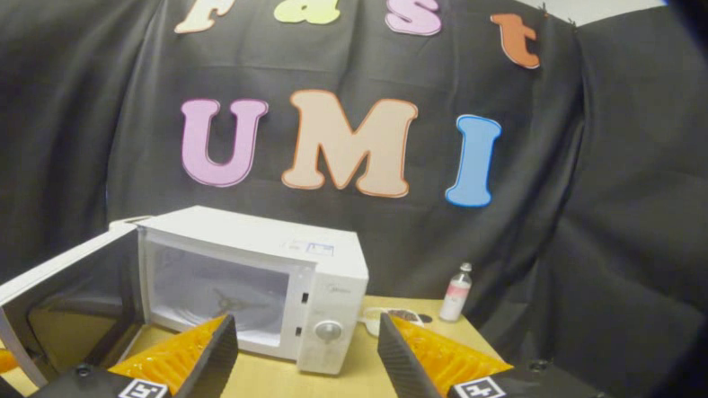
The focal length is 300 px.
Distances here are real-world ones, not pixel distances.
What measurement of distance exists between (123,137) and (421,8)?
45.53 inches

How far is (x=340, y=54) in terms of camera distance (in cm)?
77.5

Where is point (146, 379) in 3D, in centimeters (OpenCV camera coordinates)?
(-7.0, 7.5, 6.2)

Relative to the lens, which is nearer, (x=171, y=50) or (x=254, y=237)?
(x=254, y=237)

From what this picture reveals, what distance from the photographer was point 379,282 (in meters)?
0.86

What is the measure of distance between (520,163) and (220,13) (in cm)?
116.9

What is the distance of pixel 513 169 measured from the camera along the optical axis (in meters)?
0.84

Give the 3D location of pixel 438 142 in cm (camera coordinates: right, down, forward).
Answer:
(25.6, -18.8, 81.7)

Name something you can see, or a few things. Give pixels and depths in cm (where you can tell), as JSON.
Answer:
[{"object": "small bottle", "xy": [455, 294], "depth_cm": 72.2}, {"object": "dish", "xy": [374, 324]}, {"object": "white microwave", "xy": [309, 263], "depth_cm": 43.4}]

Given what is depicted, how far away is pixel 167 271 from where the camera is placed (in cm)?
47.0

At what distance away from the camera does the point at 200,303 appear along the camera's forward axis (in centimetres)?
51.3

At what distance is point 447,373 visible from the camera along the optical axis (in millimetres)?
89

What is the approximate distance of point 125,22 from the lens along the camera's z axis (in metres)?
0.60

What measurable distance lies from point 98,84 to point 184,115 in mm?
376

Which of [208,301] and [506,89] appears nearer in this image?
[208,301]

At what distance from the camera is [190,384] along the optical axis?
6.7 centimetres

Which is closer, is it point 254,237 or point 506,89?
point 254,237

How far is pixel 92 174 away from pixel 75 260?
2.414ft
